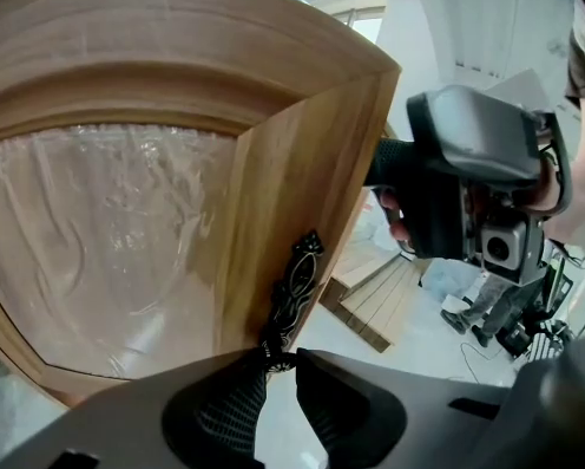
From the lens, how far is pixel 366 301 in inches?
37.49

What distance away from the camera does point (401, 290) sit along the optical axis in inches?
50.32

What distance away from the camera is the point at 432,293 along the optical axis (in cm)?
158.6

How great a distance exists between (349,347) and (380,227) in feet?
4.749

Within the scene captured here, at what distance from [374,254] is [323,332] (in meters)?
0.962

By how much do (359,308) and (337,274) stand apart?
0.218 meters

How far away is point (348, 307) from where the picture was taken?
85.8 centimetres

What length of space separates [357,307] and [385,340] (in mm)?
220

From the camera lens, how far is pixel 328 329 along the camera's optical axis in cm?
80.4

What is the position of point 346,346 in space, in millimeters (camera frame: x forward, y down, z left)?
(728, 521, -263)

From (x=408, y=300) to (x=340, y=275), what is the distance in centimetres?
70.6

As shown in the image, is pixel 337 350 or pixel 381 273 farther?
pixel 381 273

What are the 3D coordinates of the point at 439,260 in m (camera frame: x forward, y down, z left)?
(1.610, 0.234, -1.569)

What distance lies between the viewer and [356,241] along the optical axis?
1658 millimetres

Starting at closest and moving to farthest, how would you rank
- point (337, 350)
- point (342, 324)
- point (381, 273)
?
1. point (337, 350)
2. point (342, 324)
3. point (381, 273)

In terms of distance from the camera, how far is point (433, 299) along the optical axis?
1.460m

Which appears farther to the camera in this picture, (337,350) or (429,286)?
(429,286)

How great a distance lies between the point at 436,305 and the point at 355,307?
1.192m

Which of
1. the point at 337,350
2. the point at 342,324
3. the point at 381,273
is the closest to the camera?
the point at 337,350

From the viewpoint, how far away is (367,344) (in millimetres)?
759

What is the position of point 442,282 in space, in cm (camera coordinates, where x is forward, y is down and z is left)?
(156.6, 46.8, -161.9)

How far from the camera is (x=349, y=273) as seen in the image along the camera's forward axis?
39.17 inches
